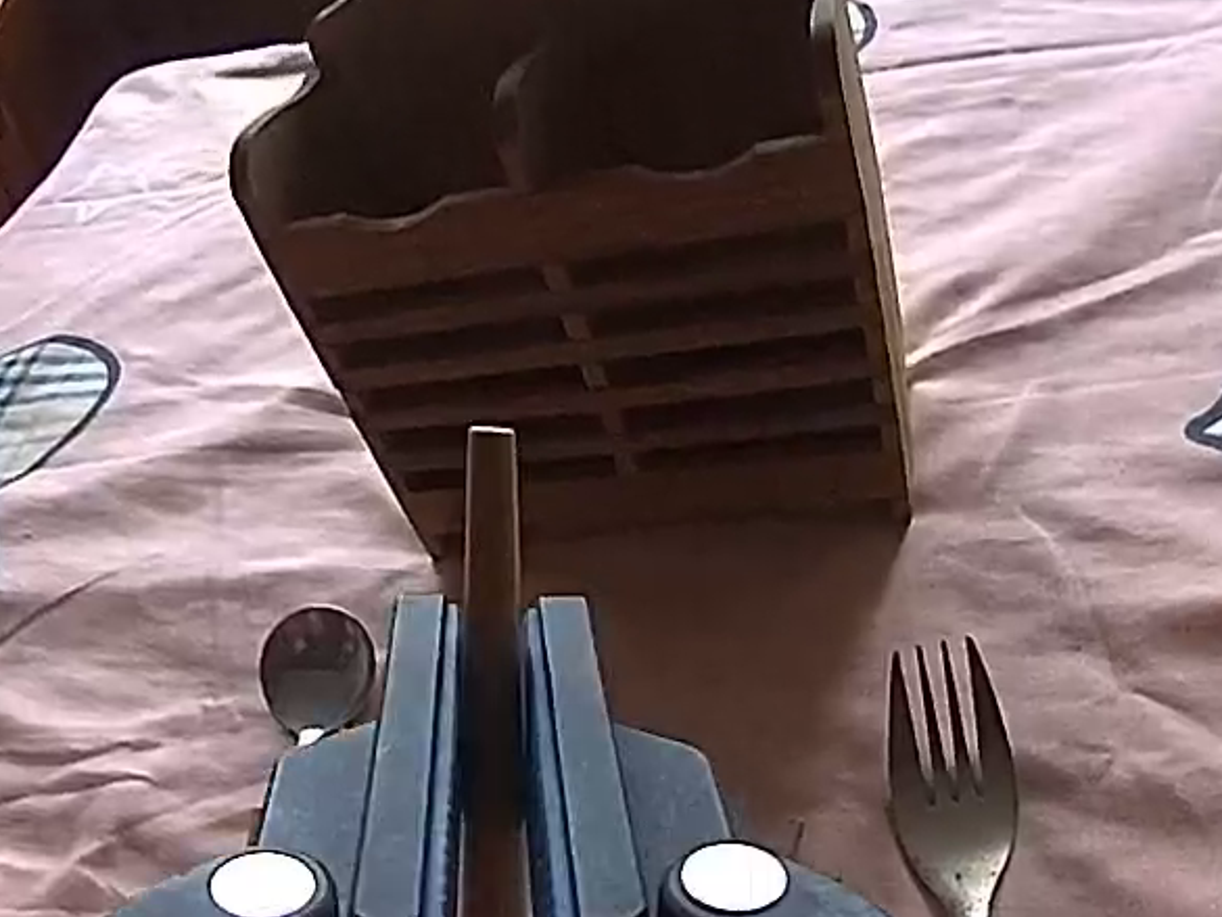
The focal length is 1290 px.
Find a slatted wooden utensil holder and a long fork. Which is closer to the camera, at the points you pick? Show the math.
Slatted wooden utensil holder: at (569, 180), depth ≈ 28.7 cm
Long fork: at (951, 765), depth ≈ 25.7 cm
Compare the depths: 25.7 < 28.7
Answer: long fork
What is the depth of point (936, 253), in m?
0.402
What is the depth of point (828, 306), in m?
0.291
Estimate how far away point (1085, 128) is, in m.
0.431
